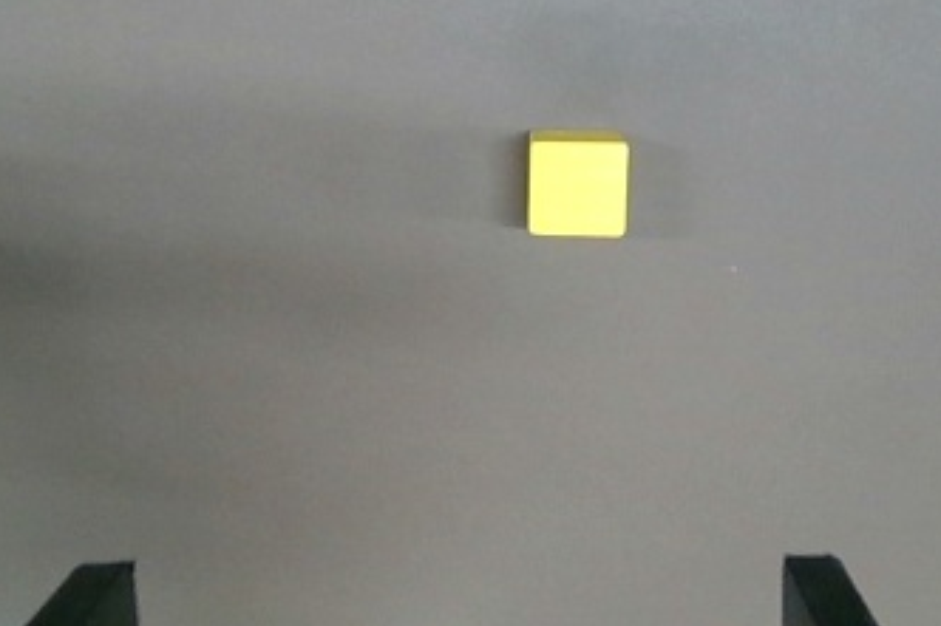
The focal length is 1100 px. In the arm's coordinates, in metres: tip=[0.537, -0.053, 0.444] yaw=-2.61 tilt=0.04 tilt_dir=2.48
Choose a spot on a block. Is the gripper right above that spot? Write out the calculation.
Block: at (576, 188)
Where the gripper would land: (494, 164)
Offset right in the picture ≈ 0.043 m
Offset up in the picture ≈ -0.008 m
Picture right, in the arm's axes = (cos(yaw), sin(yaw)) = (cos(-2.61), sin(-2.61)) = (-0.862, -0.507)
Picture up, in the arm's axes = (-sin(yaw), cos(yaw)) = (0.507, -0.862)
Move = offset right × picture right + offset up × picture up = 0.043 × (-0.862, -0.507) + (-0.008) × (0.507, -0.862) = (-0.041, -0.015) m
New position = tip + move = (0.537, -0.053) + (-0.041, -0.015) = (0.496, -0.068) m
Distance to move = √((-0.041)² + (-0.015)²) = 0.044 m
Lined up (within 0.02 m)? 0.044 ≥ 0.02, so no
